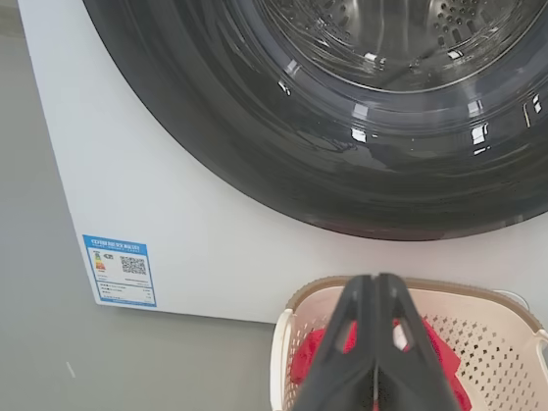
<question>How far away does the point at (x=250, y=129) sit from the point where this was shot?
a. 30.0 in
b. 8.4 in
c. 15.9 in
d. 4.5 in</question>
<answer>c</answer>
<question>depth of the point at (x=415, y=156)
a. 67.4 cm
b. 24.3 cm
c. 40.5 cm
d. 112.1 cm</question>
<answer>c</answer>
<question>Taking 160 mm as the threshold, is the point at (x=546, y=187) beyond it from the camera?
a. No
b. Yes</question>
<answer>b</answer>
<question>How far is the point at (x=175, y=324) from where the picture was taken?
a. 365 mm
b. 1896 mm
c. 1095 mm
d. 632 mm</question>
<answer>d</answer>
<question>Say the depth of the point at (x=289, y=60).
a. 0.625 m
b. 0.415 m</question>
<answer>b</answer>
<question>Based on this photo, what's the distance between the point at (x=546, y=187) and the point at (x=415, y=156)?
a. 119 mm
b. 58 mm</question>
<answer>a</answer>
